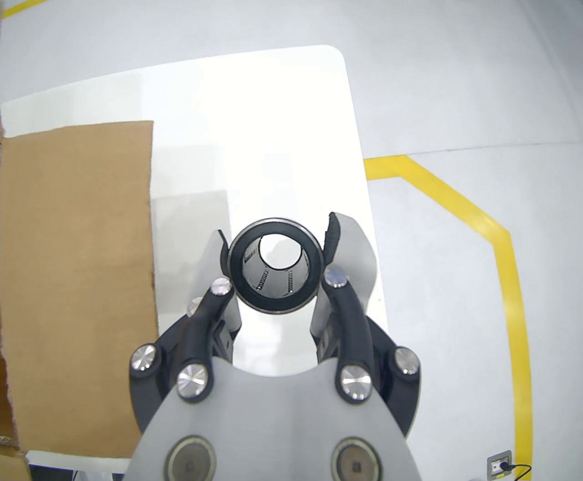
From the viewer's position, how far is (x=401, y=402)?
0.06m

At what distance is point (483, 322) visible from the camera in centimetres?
82.2

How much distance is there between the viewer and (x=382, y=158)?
3.092 ft

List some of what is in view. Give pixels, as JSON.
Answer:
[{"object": "black hollow cylinder", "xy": [275, 271]}]

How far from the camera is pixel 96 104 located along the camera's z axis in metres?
0.32

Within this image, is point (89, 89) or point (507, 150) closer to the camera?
point (89, 89)

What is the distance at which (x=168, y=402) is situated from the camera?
52mm

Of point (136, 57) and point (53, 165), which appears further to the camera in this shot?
point (136, 57)

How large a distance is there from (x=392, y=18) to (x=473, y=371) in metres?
1.76

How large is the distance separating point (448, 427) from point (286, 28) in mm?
1966

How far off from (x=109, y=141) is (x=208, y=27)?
138.4 cm

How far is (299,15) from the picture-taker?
1078mm

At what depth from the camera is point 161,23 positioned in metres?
1.07

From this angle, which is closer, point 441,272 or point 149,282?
point 149,282

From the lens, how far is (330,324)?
0.08m

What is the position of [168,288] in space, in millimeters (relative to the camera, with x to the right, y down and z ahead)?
(-160, 81, 292)

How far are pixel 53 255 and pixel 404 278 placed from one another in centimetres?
97.9

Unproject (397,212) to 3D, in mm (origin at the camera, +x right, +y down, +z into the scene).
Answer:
(476, -75, 899)
